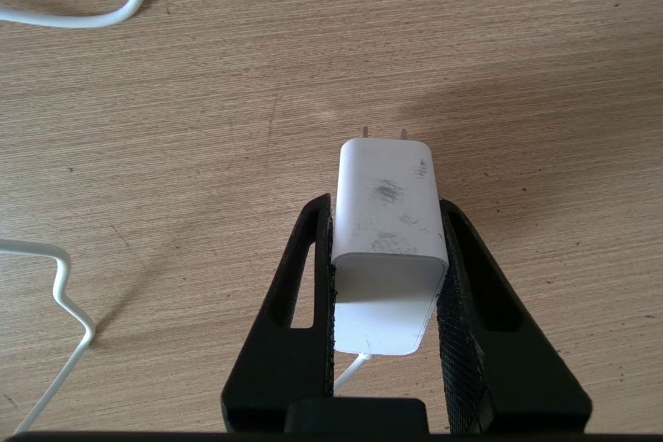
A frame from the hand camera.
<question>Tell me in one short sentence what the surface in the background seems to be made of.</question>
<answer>It seems to be made of wood or a wood-look laminate.</answer>
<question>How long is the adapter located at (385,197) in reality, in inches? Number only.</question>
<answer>2.8</answer>
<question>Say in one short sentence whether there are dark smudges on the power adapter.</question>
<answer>Yes, the adapter has dark smudges on it.</answer>
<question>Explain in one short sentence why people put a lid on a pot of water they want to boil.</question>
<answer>A lid traps heat so the water boils faster.</answer>
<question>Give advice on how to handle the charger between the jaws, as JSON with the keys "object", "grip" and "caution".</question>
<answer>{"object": "charger", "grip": "hold it by the sides of its body", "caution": "avoid bending the prongs or pulling on the cable"}</answer>
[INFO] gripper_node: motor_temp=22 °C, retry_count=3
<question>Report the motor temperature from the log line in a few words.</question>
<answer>22 °C</answer>
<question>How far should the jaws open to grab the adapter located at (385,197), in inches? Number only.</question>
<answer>1.2</answer>
